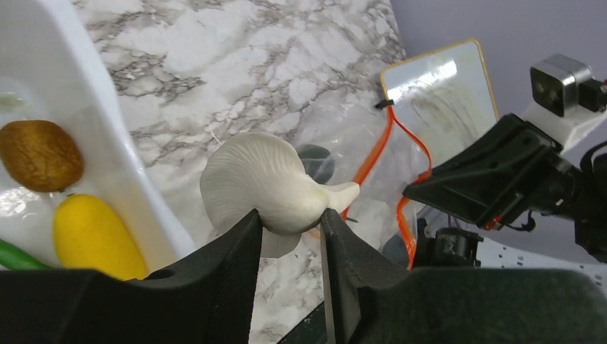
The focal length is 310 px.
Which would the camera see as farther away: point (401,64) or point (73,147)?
Point (401,64), I'd say.
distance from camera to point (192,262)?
Looks like 8.3 cm.
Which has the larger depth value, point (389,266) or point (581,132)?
Probably point (581,132).
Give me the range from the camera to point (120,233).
Depth: 28.2 cm.
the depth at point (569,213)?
I'd say 31.3 cm.
